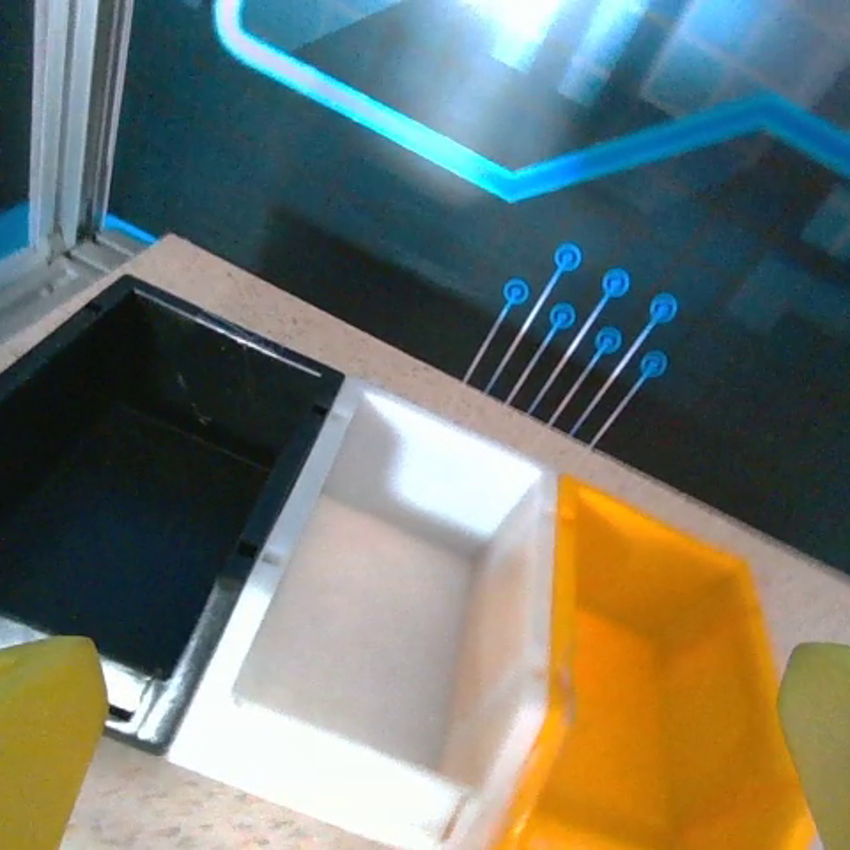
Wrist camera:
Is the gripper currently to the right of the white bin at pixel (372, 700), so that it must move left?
yes

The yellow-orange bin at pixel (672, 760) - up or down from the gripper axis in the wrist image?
down

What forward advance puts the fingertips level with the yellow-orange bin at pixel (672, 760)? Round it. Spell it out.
seventeen centimetres

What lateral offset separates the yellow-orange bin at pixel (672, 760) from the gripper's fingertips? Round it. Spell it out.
right by twelve centimetres

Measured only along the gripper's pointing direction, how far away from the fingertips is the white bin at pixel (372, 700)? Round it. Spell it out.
sixteen centimetres

